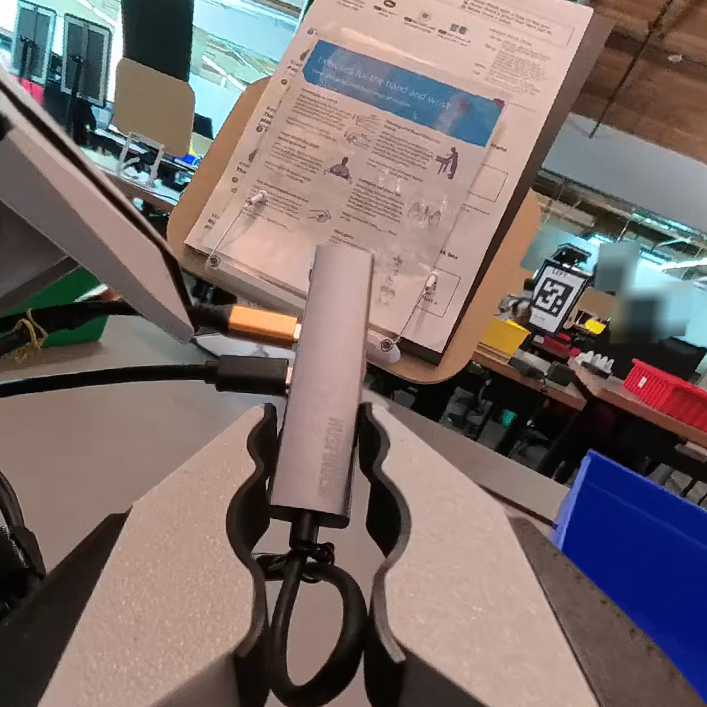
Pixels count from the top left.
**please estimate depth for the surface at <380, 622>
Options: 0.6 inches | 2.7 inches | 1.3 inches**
2.7 inches

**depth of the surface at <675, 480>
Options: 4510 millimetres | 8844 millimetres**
4510 millimetres

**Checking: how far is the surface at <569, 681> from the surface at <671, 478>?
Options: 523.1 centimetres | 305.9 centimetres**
523.1 centimetres

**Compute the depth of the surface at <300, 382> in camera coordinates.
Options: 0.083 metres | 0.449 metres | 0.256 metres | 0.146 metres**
0.146 metres

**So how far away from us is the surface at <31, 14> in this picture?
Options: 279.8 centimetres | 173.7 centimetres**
279.8 centimetres

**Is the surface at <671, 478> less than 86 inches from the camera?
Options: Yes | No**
No

